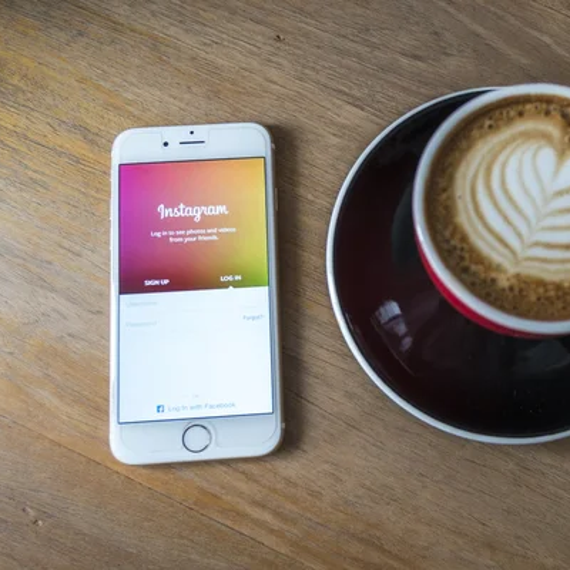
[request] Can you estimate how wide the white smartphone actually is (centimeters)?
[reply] 6.9 centimeters
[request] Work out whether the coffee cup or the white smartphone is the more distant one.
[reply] the white smartphone
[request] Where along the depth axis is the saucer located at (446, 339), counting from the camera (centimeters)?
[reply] 47.0 centimeters
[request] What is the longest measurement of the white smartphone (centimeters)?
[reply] 14.2 centimeters
